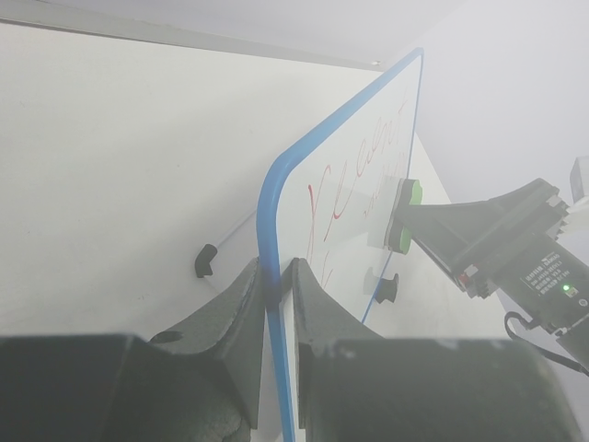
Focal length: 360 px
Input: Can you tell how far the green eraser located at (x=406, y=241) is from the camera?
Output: 35.0 centimetres
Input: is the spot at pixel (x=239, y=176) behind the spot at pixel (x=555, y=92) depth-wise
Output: No
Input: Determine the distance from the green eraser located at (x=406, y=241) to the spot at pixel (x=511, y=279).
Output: 9.8 centimetres
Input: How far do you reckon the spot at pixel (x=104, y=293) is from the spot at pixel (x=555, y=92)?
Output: 70.5 centimetres
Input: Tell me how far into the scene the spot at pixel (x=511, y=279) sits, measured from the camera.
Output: 27.7 centimetres
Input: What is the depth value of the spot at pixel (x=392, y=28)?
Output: 60.7 centimetres
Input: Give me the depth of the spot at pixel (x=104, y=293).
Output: 21.0 centimetres
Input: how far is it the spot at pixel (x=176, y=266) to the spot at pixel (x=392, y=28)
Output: 56.6 centimetres
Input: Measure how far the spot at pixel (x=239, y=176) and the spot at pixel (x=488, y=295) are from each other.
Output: 24.3 centimetres
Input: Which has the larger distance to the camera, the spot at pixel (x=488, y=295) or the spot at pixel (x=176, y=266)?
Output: The spot at pixel (x=488, y=295)
